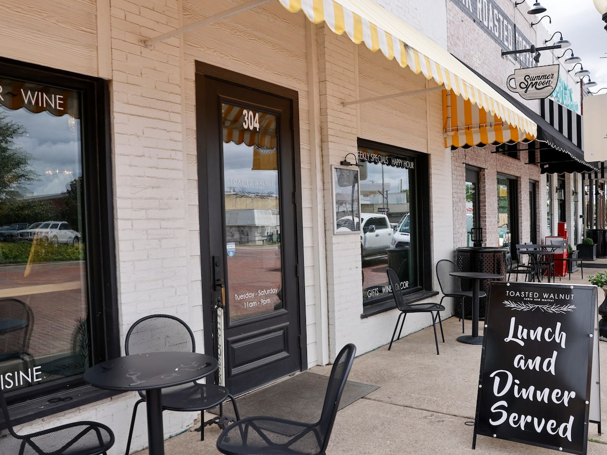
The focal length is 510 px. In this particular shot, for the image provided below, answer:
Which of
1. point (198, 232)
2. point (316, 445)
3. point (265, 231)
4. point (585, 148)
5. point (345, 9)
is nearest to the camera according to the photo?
point (316, 445)

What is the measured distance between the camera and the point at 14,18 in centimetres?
292

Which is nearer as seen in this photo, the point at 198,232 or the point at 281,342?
the point at 198,232

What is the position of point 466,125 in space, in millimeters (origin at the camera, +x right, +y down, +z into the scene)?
(2461, -1540, 7619)

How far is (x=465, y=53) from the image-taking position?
8.94 meters

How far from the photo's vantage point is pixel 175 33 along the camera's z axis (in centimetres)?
347

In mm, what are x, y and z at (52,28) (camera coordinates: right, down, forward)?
(-1519, -1206, 3089)

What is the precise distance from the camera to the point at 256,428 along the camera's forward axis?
101 inches

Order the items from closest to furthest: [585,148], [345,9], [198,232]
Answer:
1. [345,9]
2. [198,232]
3. [585,148]

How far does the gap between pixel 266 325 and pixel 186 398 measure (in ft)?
5.46

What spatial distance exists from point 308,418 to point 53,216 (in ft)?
7.70

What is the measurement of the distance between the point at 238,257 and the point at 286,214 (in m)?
0.74

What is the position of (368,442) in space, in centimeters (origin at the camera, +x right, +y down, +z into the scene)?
(45, 150, 349)

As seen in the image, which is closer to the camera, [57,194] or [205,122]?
[57,194]

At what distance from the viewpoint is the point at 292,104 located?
515 centimetres

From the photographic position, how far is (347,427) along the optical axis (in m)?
3.76

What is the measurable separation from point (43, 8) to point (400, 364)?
445 cm

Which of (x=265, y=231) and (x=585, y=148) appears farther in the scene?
(x=585, y=148)

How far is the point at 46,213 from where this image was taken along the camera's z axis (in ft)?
10.6

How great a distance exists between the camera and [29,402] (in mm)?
3014

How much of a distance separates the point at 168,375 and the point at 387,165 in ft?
16.1

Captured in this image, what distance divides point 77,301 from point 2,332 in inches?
18.4

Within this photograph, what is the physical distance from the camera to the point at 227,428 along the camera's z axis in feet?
8.37
